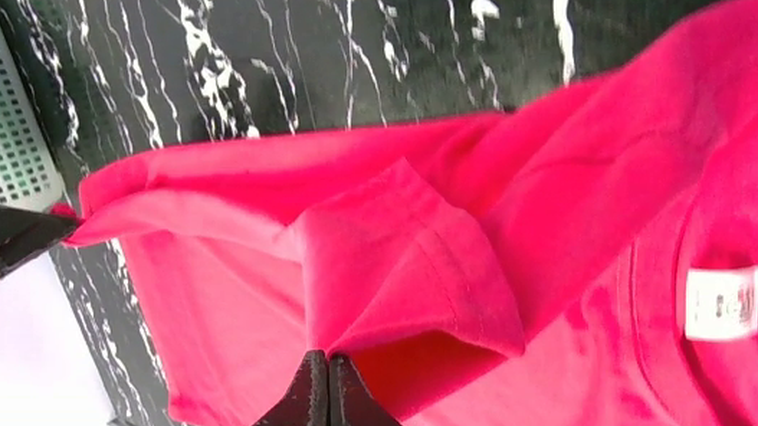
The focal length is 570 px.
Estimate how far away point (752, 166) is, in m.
0.204
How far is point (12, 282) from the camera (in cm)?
82.6
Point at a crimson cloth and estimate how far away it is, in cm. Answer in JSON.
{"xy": [557, 351], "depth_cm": 29.1}
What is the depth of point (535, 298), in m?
0.196
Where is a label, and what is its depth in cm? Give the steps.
Position in the image: (724, 297)
Edges: (722, 271), (722, 340)
Apparent span = 340 - 271 = 69 px
True span ≈ 2.8 cm
Depth = focal length · true span / apparent span = 570 · 2.8 / 69 = 23.1 cm
